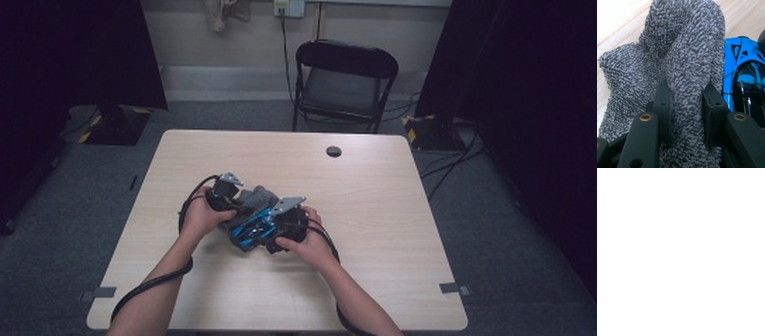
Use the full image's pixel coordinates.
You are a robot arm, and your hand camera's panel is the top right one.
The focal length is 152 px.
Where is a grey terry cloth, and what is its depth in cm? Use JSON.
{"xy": [672, 63], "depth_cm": 8.6}
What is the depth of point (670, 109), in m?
0.07
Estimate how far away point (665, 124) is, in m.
0.07
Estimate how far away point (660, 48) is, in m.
0.10
